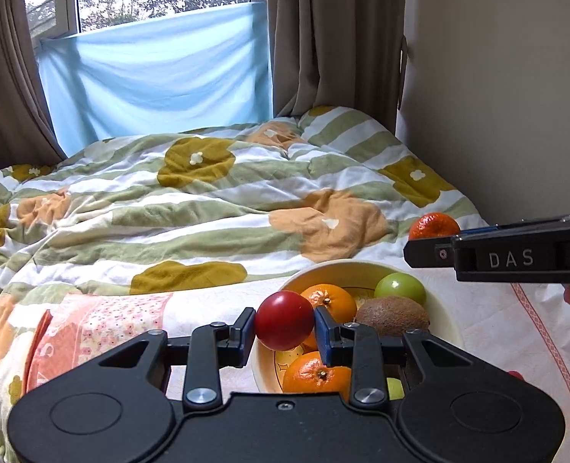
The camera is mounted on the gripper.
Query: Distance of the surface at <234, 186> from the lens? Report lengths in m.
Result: 0.768
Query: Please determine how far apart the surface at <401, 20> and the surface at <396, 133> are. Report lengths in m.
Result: 0.610
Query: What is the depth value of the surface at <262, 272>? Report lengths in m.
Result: 0.566
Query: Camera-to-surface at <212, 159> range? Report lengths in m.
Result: 0.837
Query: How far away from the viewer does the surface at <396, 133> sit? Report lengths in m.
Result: 1.345
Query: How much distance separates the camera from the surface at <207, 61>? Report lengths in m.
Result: 1.153
